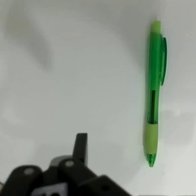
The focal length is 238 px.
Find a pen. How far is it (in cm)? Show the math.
Location: (154, 71)
Edges: (152, 166), (158, 20)
Size in the image = sqrt((158 - 152)^2 + (166 - 20)^2) = 146 px
Real size ≈ 14.0 cm
Distance = focal length * real size / size in the image = 238 * 14.0 / 146 = 22.8 cm
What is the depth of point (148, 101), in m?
0.23
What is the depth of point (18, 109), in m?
0.23
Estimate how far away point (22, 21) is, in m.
0.20
